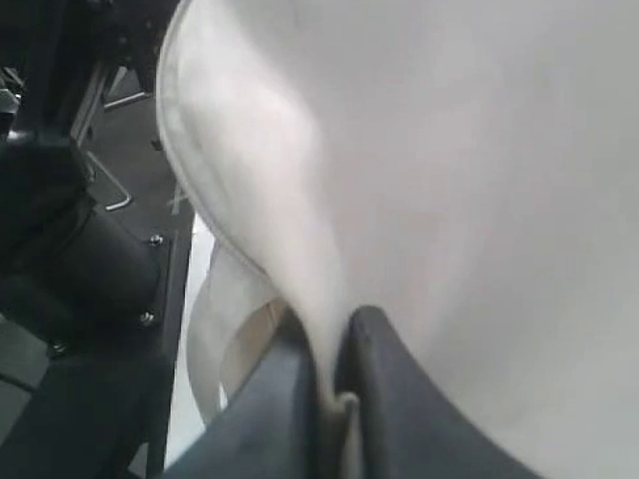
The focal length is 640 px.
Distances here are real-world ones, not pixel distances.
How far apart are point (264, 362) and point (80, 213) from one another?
406 mm

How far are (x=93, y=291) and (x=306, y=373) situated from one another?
0.428 metres

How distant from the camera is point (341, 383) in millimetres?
97

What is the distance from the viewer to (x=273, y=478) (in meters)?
0.069

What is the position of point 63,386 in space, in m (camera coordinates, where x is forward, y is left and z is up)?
(0.503, 0.193, -0.110)

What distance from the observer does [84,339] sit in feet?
1.664

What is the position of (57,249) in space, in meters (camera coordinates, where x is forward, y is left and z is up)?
(0.461, 0.185, -0.007)

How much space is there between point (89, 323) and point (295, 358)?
0.439 m

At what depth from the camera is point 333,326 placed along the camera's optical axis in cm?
10.7

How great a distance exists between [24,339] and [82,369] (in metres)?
0.058

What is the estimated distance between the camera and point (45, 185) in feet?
1.452

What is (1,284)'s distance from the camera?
0.457 metres

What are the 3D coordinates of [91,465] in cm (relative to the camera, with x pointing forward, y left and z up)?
(45.0, 15.3, -15.0)

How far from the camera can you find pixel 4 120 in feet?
1.417

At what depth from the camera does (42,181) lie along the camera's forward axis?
1.446 feet

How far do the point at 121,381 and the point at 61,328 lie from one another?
6.2cm

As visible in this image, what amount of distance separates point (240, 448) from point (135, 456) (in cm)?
42.9

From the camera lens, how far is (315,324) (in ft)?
0.363
